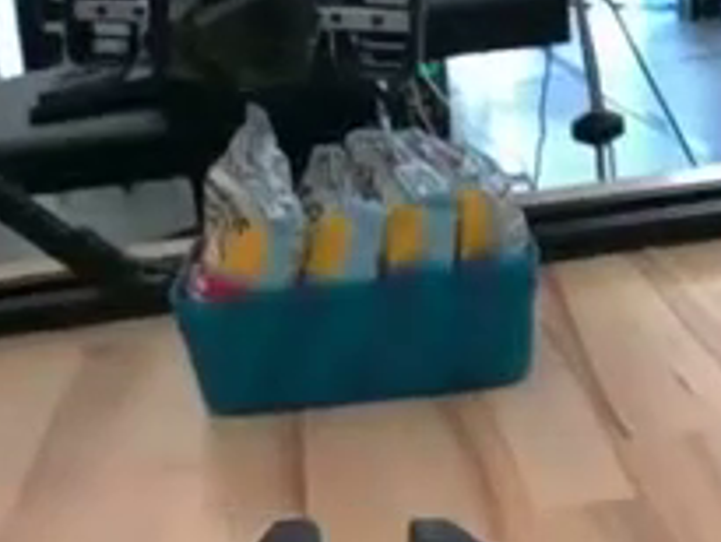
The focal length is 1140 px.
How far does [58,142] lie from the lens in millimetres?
1097

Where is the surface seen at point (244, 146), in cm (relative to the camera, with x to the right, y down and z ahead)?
(-6.3, -6.5, 61.1)

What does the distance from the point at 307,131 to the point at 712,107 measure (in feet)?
15.00

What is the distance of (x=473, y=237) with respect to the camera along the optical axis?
554 mm

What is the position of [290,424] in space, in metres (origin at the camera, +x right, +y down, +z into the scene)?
(-0.036, 0.077, 0.568)

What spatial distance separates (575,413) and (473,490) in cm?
8.3

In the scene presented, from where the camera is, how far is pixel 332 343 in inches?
22.17

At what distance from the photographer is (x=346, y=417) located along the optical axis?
22.43 inches

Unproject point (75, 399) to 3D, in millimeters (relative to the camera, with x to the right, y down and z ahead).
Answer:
(-162, 73, 631)

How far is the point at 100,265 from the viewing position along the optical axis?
744mm

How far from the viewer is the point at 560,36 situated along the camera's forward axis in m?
1.10

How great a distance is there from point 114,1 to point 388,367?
235mm

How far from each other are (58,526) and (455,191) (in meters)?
0.24

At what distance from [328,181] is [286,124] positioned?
0.13 metres

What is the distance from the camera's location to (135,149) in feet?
3.63

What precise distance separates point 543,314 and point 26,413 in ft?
0.98

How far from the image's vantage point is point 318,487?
501 millimetres

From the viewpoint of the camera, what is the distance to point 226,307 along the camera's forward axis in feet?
1.81
